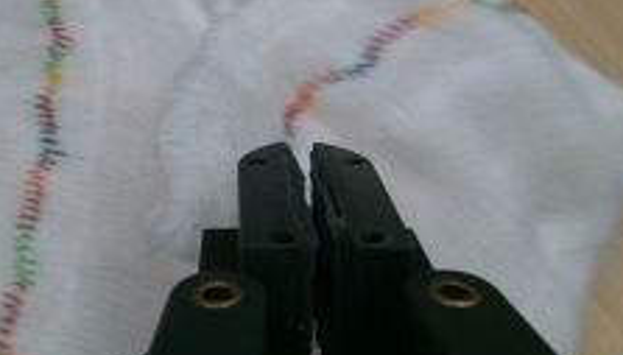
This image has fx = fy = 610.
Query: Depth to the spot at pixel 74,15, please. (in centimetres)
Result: Roughly 16.9 centimeters
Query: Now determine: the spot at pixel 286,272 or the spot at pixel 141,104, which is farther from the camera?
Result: The spot at pixel 141,104
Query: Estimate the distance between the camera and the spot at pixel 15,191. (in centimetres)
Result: Roughly 14.3 centimeters
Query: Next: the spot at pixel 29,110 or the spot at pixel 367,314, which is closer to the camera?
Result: The spot at pixel 367,314
